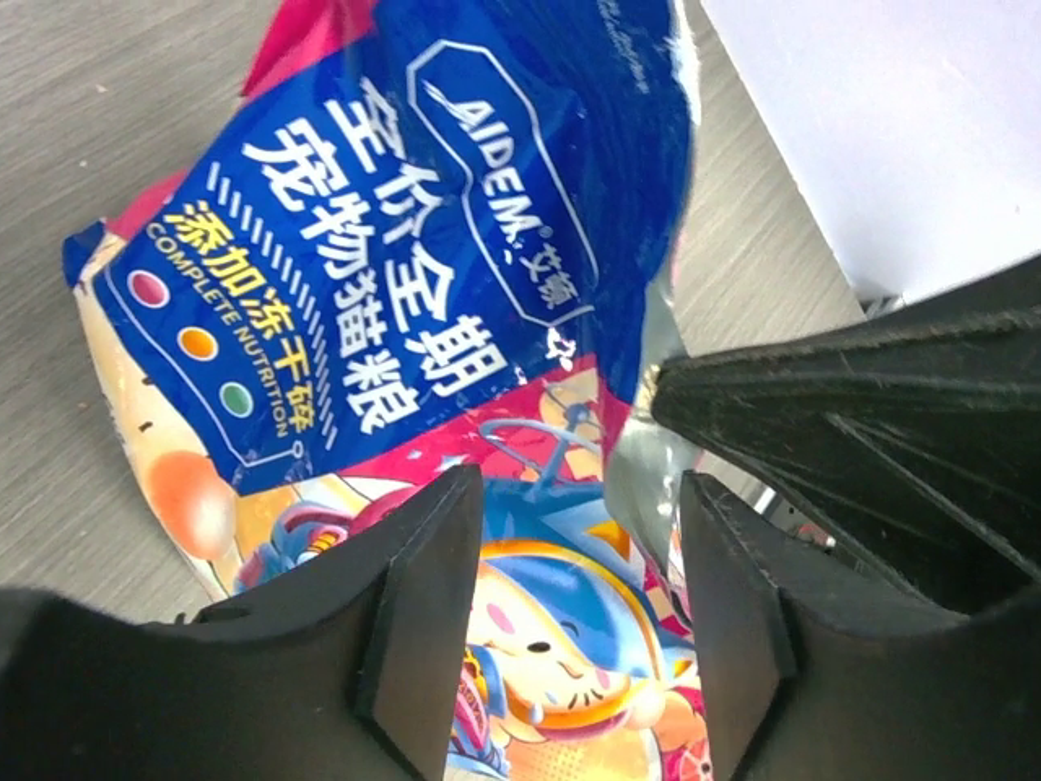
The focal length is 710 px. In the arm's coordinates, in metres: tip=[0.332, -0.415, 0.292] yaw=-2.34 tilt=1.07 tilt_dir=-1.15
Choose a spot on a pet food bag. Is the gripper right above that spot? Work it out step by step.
Pet food bag: pixel (373, 296)
Spot straight below the gripper: (292, 459)
Error right in the picture ~ -0.028 m (measured in the arm's xy plane; from this camera angle, the point appears right of the landing spot)
Error up in the picture ~ 0.046 m
Picture right, in the arm's axes = (cos(yaw), sin(yaw)) = (cos(-2.34), sin(-2.34)) = (-0.696, -0.718)
Picture up, in the arm's axes = (-sin(yaw), cos(yaw)) = (0.718, -0.696)
Move = error right * picture right + error up * picture up = -0.028 * (-0.696, -0.718) + 0.046 * (0.718, -0.696) = (0.053, -0.012) m
New position = tip + move = (0.332, -0.415) + (0.053, -0.012) = (0.385, -0.427) m
Distance to move = sqrt(0.053**2 + (-0.012)**2) = 0.054 m
Lined up (within 0.02 m)? 0.054 >= 0.02, so no
